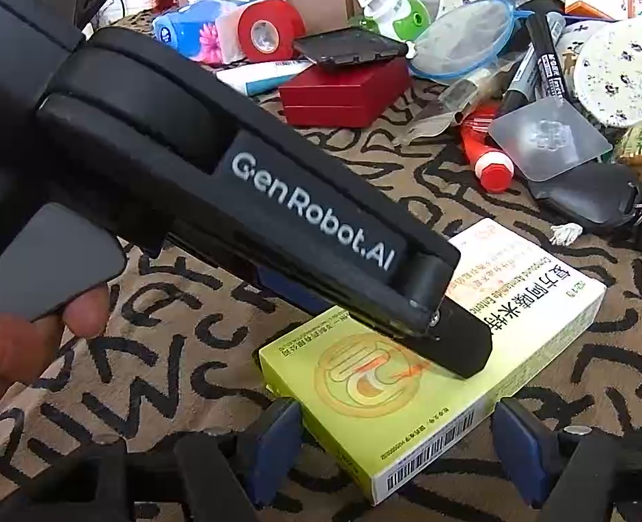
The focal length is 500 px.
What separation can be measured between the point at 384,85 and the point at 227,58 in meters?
0.227

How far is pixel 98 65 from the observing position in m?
0.077

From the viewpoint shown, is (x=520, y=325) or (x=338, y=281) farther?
(x=520, y=325)

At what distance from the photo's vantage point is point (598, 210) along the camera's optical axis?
22.8cm

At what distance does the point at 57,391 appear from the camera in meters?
0.202

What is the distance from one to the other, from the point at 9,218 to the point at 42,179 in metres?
0.014

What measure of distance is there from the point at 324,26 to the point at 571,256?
1.379 ft

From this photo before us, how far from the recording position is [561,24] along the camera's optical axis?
32.1 centimetres

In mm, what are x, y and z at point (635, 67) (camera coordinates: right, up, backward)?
(206, 136, -279)

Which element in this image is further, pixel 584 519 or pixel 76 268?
pixel 76 268

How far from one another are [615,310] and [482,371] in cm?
8.0

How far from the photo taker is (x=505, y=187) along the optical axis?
0.896ft

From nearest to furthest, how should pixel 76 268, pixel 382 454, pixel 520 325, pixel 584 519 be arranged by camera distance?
pixel 584 519, pixel 76 268, pixel 382 454, pixel 520 325

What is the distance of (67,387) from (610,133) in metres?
0.321

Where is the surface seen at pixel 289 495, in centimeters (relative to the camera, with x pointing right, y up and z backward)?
(-1.2, -7.6, -15.4)

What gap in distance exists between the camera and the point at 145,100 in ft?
0.253

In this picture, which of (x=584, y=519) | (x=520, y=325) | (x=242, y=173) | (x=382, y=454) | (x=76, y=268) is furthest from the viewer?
(x=520, y=325)

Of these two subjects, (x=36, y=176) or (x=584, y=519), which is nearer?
(x=584, y=519)

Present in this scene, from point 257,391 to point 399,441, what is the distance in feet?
0.222

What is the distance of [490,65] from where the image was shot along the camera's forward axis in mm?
337

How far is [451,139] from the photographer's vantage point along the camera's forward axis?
1.081 ft

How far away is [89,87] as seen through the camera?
0.076m

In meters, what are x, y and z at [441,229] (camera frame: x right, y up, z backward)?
(0.061, 0.016, -0.255)
